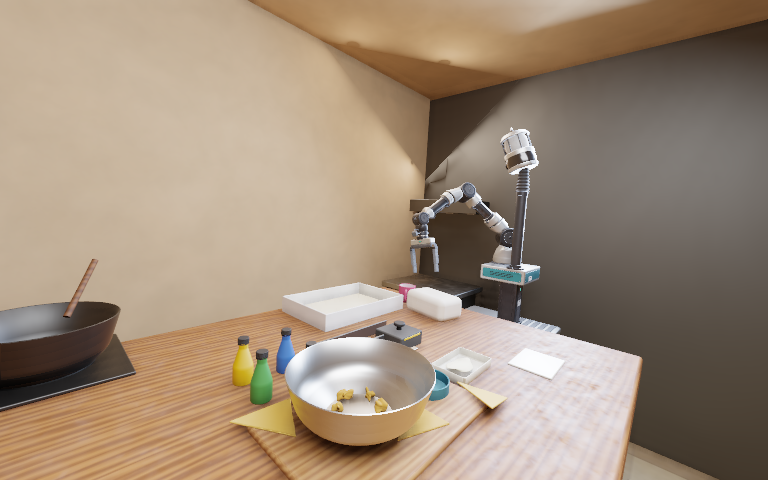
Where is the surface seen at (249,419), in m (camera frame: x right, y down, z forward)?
(-0.299, 0.399, 0.689)

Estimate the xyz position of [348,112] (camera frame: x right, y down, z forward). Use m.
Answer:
(-0.233, -0.838, 2.037)

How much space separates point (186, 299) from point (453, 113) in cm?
228.5

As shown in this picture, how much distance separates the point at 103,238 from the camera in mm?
1211

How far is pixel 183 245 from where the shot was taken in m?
1.414

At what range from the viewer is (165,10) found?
1.282 metres

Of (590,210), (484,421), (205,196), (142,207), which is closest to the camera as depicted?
(484,421)

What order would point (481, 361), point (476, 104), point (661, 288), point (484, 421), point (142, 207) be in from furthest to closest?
point (476, 104) → point (661, 288) → point (142, 207) → point (481, 361) → point (484, 421)

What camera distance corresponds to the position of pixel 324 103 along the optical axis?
6.215ft

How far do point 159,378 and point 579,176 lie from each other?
7.590ft

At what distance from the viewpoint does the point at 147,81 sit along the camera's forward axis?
1262 mm

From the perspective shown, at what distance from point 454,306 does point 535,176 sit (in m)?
1.248

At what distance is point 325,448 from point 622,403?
2.706 ft

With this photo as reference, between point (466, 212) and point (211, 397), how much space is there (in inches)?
74.93

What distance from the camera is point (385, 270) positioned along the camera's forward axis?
246.8 cm

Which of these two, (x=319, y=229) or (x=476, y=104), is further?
(x=476, y=104)

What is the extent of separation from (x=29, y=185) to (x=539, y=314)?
2637 mm

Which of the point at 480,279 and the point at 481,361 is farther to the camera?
the point at 480,279

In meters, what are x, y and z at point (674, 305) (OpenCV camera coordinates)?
(1.584, 0.357, 1.690)

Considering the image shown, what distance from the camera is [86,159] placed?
115.4cm

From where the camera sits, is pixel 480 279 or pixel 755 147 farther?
pixel 480 279

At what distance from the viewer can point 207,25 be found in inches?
55.04

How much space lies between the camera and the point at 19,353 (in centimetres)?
72.6
